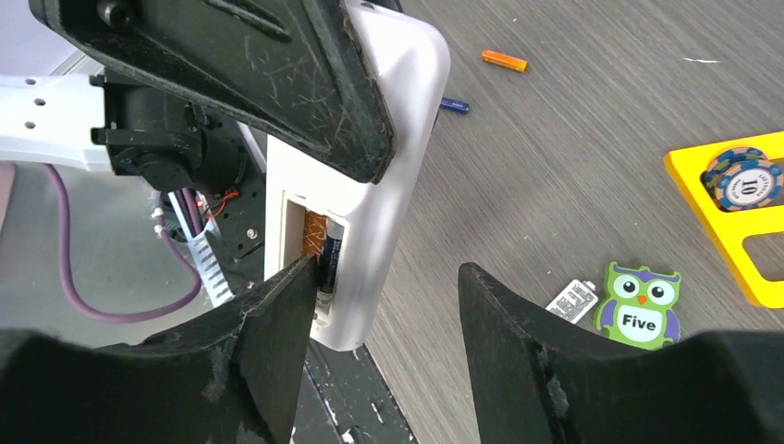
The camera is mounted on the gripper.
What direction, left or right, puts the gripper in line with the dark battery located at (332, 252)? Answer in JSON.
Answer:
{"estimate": "left"}
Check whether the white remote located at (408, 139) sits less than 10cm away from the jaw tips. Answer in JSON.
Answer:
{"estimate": true}
